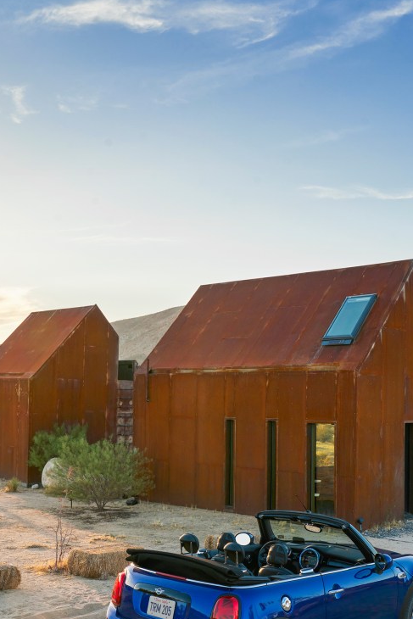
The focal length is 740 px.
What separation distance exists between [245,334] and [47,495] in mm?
7290

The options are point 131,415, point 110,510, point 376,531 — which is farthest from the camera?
point 131,415

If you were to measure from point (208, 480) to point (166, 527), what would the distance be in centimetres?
306

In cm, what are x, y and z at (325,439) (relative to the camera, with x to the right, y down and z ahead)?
(260, 285, 1600)

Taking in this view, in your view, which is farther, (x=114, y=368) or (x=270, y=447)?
(x=114, y=368)

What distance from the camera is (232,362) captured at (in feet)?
58.9

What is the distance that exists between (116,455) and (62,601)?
10.1 meters

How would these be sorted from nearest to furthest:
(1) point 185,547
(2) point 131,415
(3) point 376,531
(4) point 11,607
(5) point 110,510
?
(1) point 185,547
(4) point 11,607
(3) point 376,531
(5) point 110,510
(2) point 131,415

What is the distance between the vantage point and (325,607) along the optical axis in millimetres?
6246

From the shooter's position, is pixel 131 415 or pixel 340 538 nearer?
pixel 340 538

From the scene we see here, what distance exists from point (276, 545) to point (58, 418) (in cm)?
1774

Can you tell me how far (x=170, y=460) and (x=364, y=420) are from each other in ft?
19.3

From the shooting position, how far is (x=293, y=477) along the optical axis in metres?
16.1

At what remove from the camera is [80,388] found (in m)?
24.2

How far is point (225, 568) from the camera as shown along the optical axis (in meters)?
5.75

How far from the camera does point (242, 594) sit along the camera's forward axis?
5.66 metres

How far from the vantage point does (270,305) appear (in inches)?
758

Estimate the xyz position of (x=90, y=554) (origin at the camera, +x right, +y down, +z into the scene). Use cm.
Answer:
(-160, 337, 998)

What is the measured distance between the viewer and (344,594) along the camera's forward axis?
647 cm

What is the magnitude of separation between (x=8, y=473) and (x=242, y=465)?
946cm

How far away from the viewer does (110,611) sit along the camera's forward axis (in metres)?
6.34

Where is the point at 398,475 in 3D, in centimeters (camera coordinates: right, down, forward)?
(426, 368, 1622)

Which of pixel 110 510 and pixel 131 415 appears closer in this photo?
pixel 110 510
